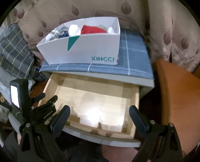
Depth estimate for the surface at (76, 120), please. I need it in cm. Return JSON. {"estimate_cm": 30.7}
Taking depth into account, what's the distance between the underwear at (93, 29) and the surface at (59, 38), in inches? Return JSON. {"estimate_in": 6.1}
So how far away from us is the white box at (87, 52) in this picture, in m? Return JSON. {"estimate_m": 0.217}
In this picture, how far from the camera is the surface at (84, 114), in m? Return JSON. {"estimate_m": 0.317}
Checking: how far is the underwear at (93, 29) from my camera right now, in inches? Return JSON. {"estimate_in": 7.8}
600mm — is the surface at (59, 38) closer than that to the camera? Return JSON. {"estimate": true}
